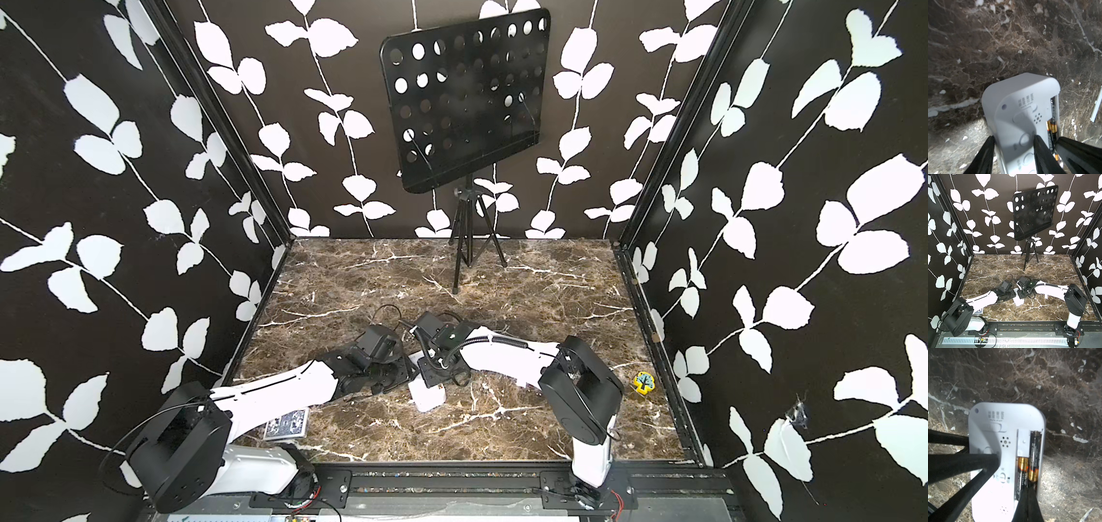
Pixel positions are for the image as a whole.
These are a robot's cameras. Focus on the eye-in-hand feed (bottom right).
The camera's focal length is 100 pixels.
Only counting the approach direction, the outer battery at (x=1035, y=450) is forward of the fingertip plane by 1.2 centimetres.
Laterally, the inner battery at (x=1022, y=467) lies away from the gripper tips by 0.4 centimetres left.
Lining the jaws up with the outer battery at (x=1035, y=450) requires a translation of 0.8 centimetres right and 3.8 centimetres up.
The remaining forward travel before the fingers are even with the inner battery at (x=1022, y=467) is 0.9 centimetres.
